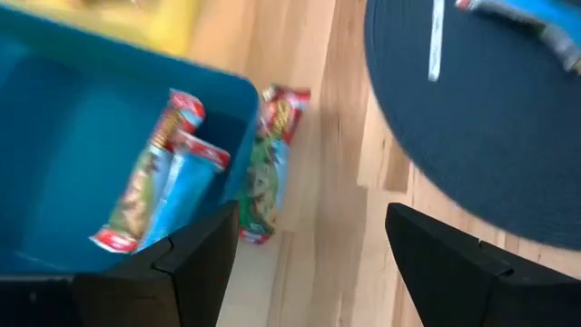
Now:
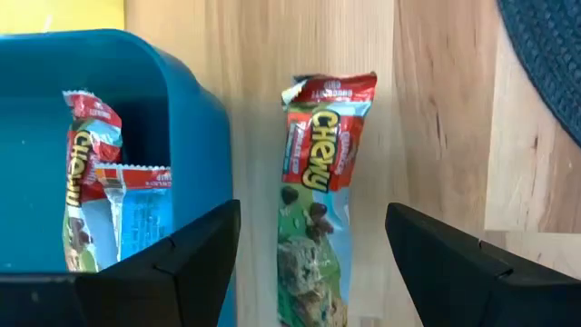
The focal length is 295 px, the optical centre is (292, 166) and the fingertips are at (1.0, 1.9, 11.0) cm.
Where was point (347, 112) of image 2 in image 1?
[293, 102]
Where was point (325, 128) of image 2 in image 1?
[283, 111]
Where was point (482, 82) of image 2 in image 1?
[361, 109]
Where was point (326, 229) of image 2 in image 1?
[275, 160]
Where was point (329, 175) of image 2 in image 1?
[282, 133]
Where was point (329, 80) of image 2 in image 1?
[289, 91]
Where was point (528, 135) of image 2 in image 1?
[380, 139]
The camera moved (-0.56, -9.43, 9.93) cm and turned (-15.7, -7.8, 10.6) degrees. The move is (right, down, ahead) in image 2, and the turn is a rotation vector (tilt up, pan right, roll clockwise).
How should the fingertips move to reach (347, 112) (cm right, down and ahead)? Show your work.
Same point in image 1: (293, 102)
Lens distortion: small
Corrected for the turn = (293, 102) rotated by (15.7, 7.8, -10.6) degrees = (314, 6)
Shift in y = 6 - 112 = -106 px
Pixels from centre = 6 - 166 = -160 px
Depth = (focal length · move down - pixels from centre · move ahead) / shift = (295 · (-9.43) - (-160) · 9.93) / (-106) = (-2781.85 - (-1588.8)) / (-106) = -1193.05 / (-106) = 11.3 cm
Right of the camera = (x - centre x) · depth / focal length = (347 - 292) · 11.3 / 295 = 2.1 cm
Down from the camera = (y - centre y) · depth / focal length = (112 - 166) · 11.3 / 295 = -2.1 cm
Offset = (right, down, depth) - fingertips = (2.1, -2.1, 11.3) - (1.0, 1.9, 11.0) = (1.1, -4.0, 0.3) cm
Would closing now pinch that exact spot? no
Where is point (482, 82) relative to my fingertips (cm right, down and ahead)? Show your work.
Same point in image 1: (361, 109)
Lens distortion: small
Corrected for the turn = (361, 109) rotated by (15.7, 7.8, -10.6) degrees = (393, -5)
Shift in x = 393 - 482 = -89 px
Pixels from centre = 393 - 292 = 101 px
Depth = (focal length · move right - pixels from centre · move ahead) / shift = (295 · (-0.56) - 101 · 9.93) / (-89) = (-165.2 - 1002.93) / (-89) = -1168.13 / (-89) = 13.1 cm
Right of the camera = (x - centre x) · depth / focal length = (482 - 292) · 13.1 / 295 = 8.4 cm
Down from the camera = (y - centre y) · depth / focal length = (82 - 166) · 13.1 / 295 = -3.7 cm
Offset = (right, down, depth) - fingertips = (8.4, -3.7, 13.1) - (1.0, 1.9, 11.0) = (7.4, -5.6, 2.1) cm
Would closing now pinch that exact spot? no
